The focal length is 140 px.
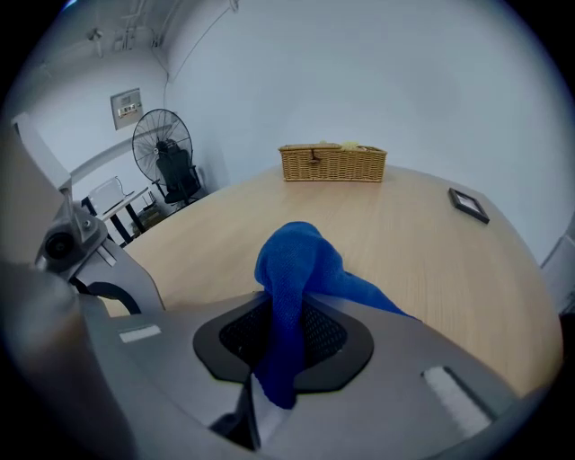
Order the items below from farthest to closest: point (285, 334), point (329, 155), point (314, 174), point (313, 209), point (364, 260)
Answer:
point (314, 174) > point (329, 155) > point (313, 209) > point (364, 260) > point (285, 334)

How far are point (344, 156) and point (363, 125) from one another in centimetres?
39.4

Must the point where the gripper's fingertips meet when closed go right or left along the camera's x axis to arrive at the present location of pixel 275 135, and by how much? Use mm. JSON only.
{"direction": "left", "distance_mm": 88}

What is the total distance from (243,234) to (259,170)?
3.339 feet

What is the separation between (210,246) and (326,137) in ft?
2.501

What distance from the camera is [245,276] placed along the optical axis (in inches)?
6.25

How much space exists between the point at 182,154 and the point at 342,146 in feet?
7.161

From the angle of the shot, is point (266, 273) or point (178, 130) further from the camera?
point (178, 130)

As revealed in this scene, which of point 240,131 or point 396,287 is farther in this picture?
point 240,131

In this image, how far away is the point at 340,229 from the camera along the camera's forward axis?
0.690ft

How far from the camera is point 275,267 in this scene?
0.099 m

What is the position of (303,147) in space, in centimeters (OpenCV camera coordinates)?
(3.8, -21.5, 34.2)

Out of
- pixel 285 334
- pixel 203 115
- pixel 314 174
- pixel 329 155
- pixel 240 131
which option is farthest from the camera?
pixel 203 115

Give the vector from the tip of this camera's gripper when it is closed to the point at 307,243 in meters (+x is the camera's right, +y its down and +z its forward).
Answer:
(0.022, -0.038, 0.005)

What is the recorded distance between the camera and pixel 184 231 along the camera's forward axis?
0.254m

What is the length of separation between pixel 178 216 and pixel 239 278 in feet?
0.992

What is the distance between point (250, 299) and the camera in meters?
0.086

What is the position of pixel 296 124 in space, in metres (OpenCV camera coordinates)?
(0.045, -0.605, 0.696)

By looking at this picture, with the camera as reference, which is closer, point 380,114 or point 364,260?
point 364,260

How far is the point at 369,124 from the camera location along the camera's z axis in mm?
492

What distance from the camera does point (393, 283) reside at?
0.411 feet

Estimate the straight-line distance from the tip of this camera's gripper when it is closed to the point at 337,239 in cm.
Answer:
12.1

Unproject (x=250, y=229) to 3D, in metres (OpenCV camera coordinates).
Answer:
(-0.069, 0.006, 0.235)

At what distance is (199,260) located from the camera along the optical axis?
18.3cm

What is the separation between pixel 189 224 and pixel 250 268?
220 millimetres

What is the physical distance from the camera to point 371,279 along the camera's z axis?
0.135 meters

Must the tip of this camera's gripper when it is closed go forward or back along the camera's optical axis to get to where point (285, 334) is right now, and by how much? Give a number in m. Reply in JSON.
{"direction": "back", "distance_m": 0.022}
